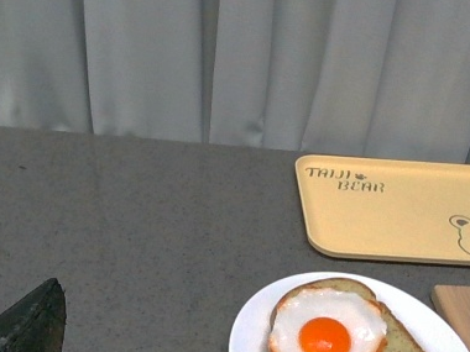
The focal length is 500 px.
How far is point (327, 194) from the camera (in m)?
0.661
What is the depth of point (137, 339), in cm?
43.7
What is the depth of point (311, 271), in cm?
52.9
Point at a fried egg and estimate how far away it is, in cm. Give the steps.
Pixel: (328, 332)
Opposite edges: (270, 335), (385, 335)
Size in pixels = 385 - 270 = 115 px
Real size ~ 8.7 cm
Distance from the camera = focal length * real size / size in pixels = 500 * 8.7 / 115 = 37.8 cm
